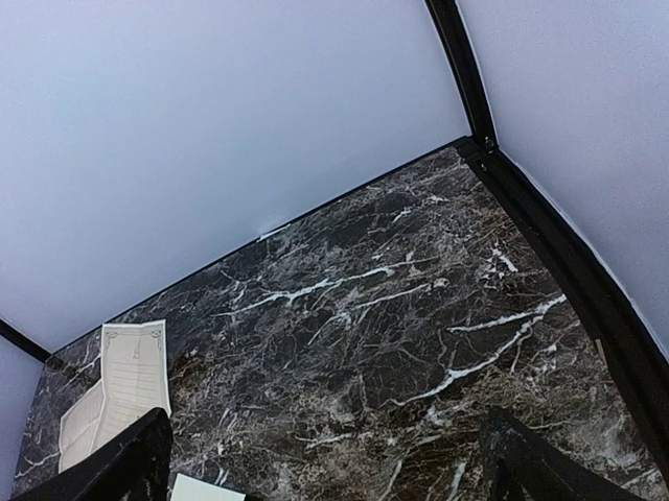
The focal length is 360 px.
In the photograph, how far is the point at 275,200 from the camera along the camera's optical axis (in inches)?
22.29

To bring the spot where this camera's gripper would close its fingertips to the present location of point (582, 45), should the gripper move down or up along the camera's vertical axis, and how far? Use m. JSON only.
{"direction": "up", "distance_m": 0.208}

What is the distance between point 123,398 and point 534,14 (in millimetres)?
714

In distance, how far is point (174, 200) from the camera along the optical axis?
1.782ft

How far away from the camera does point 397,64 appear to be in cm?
44.0

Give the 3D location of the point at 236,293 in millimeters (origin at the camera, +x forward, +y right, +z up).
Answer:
(515, -129, -62)

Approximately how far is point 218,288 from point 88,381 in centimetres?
36.9

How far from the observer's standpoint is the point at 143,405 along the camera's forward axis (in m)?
0.45

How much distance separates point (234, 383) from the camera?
40.5 cm

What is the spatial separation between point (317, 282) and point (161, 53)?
0.37 metres

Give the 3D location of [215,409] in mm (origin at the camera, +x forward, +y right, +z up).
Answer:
(391, -131, -191)

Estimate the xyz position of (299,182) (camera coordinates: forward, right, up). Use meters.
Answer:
(0.548, -0.039, 0.107)

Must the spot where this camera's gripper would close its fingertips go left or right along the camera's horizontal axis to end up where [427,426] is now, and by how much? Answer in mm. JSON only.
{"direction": "right", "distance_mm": 86}

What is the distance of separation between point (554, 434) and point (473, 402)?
7.6cm

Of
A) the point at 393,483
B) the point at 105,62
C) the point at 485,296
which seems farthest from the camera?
the point at 105,62

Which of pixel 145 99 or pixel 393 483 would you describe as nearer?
pixel 393 483

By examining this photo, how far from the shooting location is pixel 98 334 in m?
0.67

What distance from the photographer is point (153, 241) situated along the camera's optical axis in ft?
1.94

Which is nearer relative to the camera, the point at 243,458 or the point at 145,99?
the point at 243,458

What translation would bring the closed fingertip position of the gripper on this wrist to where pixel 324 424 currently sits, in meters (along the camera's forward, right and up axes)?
(0.225, 0.000, -0.115)

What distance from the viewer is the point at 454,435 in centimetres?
25.4

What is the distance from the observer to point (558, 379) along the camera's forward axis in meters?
0.24

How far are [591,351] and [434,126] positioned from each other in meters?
0.39

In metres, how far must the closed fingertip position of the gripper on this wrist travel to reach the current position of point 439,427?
0.22

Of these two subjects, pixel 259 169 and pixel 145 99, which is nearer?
pixel 145 99

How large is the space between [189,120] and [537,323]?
49.1cm

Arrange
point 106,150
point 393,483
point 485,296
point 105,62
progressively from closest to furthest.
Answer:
point 393,483, point 485,296, point 105,62, point 106,150
